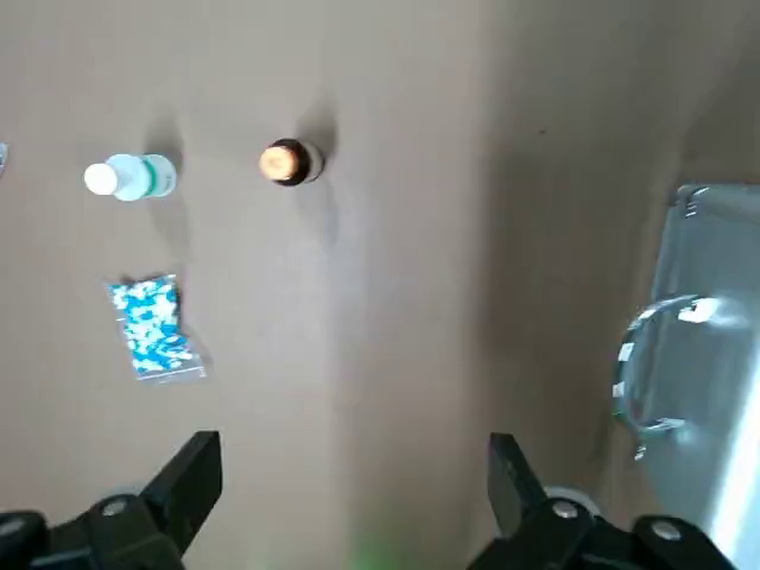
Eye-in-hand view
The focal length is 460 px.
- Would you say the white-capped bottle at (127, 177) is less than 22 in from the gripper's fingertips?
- yes
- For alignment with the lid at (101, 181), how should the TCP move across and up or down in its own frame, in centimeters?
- You'd move 25.8 cm to the left and 11.8 cm up.
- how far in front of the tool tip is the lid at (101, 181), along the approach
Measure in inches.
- It's 11.1 in.
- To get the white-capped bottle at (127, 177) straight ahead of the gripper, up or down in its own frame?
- Move up.
